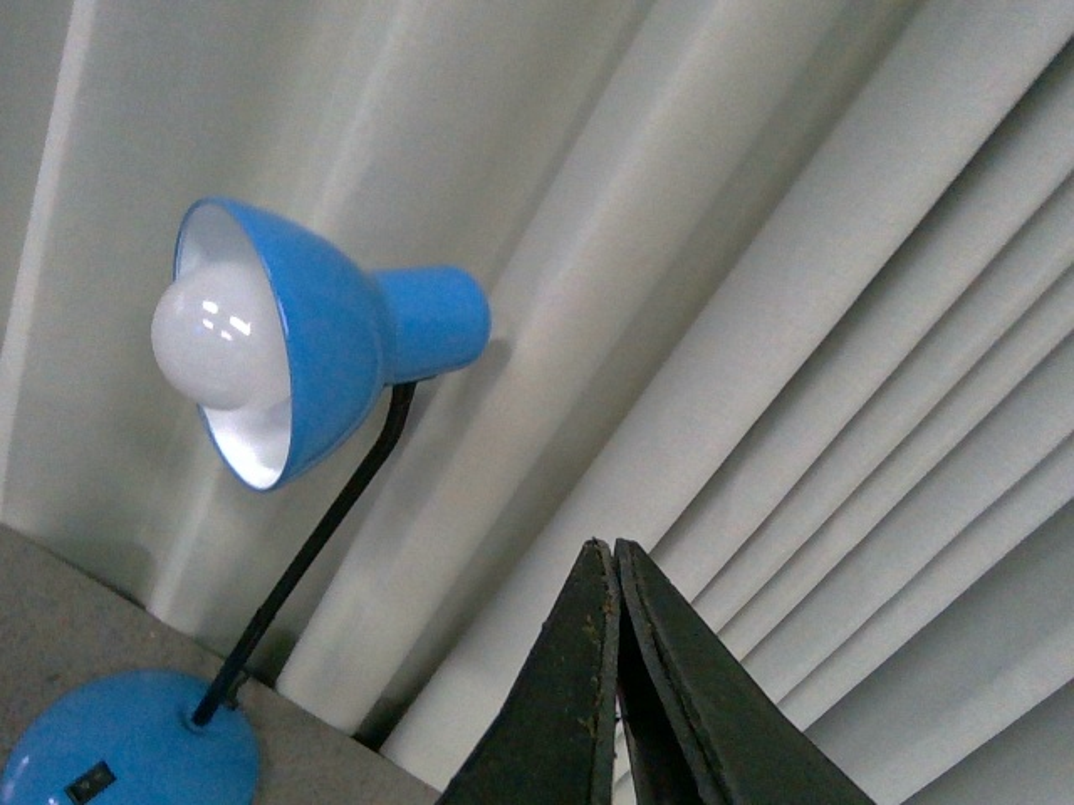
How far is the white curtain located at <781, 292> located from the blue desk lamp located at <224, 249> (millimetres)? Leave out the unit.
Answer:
242
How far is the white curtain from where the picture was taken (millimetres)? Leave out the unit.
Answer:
316
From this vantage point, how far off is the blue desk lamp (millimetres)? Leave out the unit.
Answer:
247
